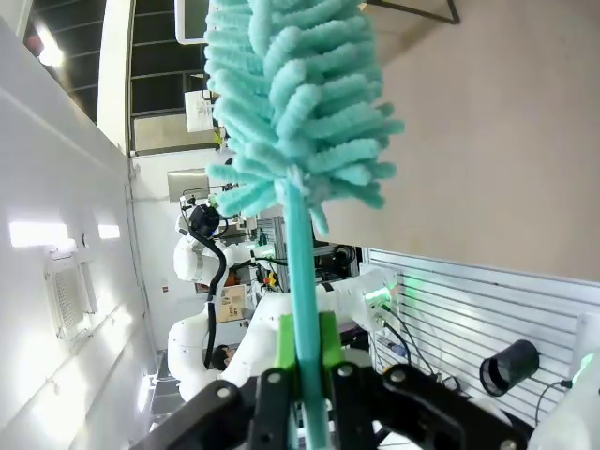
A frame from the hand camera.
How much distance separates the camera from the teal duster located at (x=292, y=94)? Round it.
0.11 m.
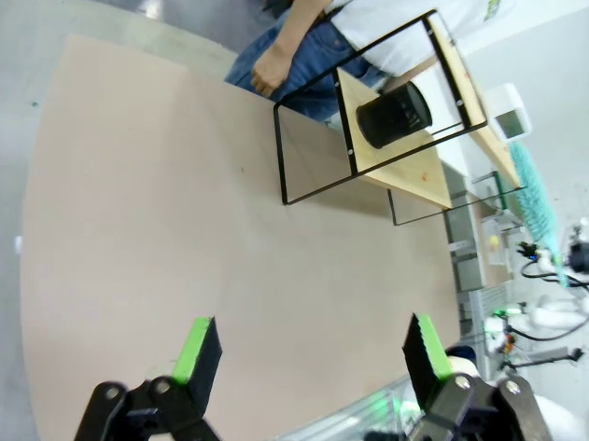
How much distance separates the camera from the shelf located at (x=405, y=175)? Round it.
0.61 m.
